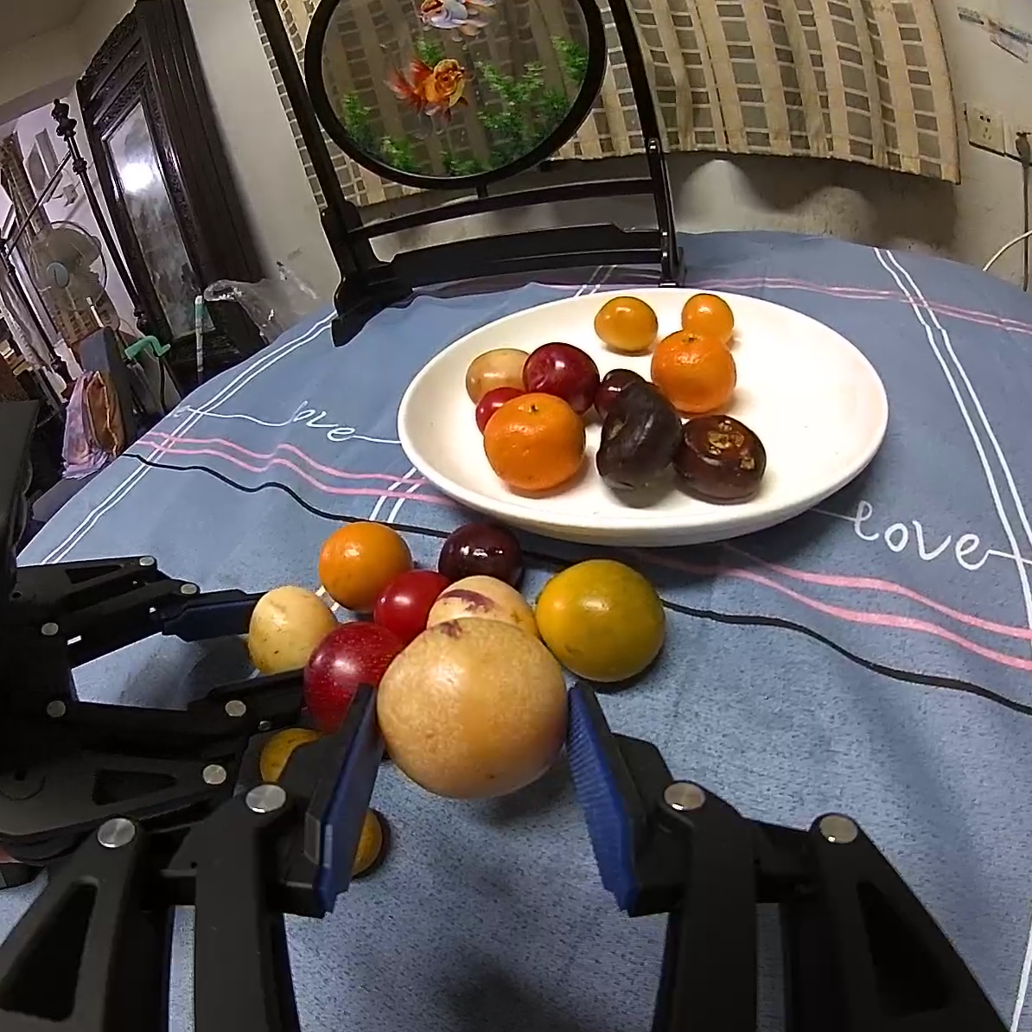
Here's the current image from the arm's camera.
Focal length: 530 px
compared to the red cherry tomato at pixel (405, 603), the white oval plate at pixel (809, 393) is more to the right in this shot.
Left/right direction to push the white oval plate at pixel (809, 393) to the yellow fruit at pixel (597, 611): left.
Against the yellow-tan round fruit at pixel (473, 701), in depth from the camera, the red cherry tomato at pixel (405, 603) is farther.
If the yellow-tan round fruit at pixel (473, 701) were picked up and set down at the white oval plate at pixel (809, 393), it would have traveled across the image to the right.
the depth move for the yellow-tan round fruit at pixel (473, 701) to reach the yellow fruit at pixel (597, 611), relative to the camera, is farther
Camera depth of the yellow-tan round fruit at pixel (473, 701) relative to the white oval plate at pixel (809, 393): closer.
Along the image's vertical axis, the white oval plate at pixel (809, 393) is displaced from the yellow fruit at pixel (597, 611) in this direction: up.
